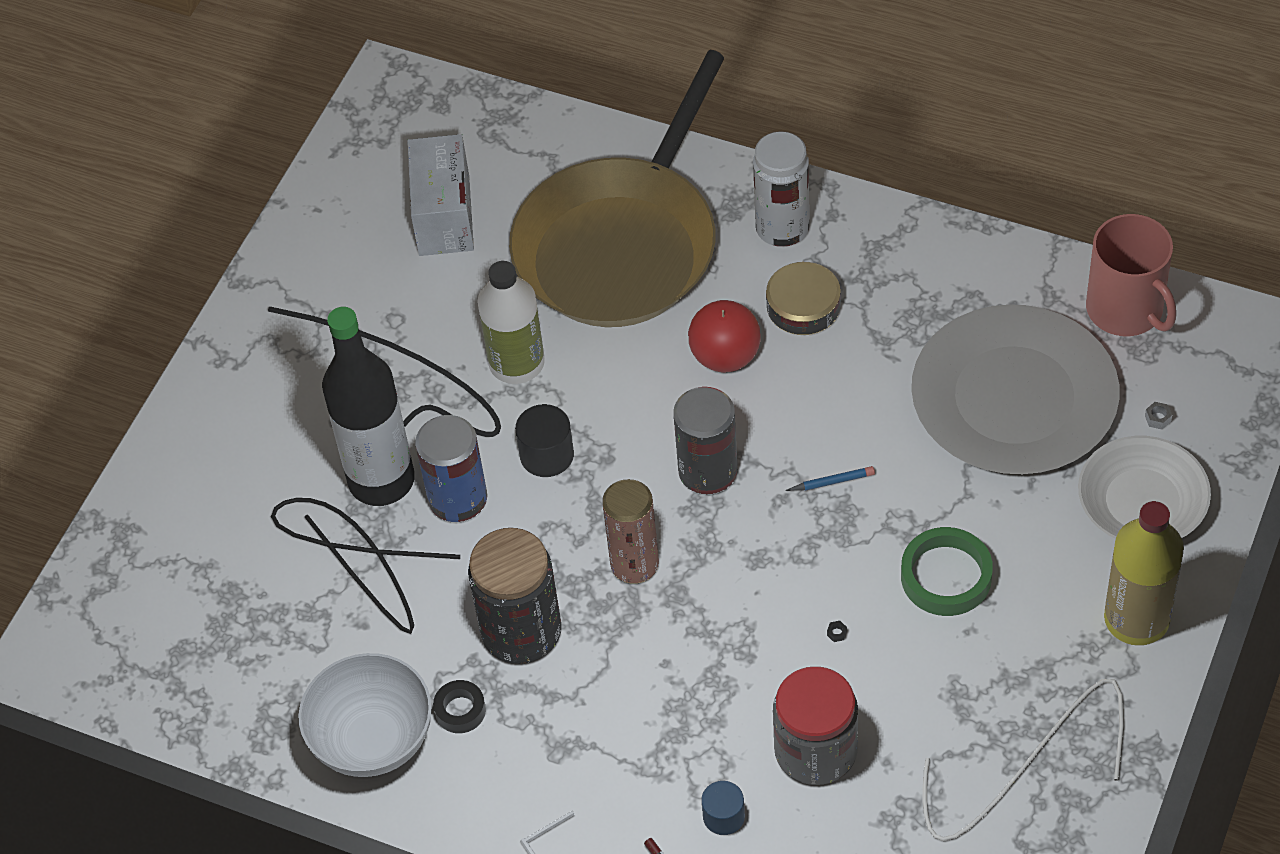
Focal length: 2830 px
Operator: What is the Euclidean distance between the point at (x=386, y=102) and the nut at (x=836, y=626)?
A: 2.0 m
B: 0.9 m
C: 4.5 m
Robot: B
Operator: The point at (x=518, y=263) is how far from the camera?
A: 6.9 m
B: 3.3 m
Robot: B
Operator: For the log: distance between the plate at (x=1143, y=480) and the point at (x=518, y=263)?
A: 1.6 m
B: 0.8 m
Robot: B
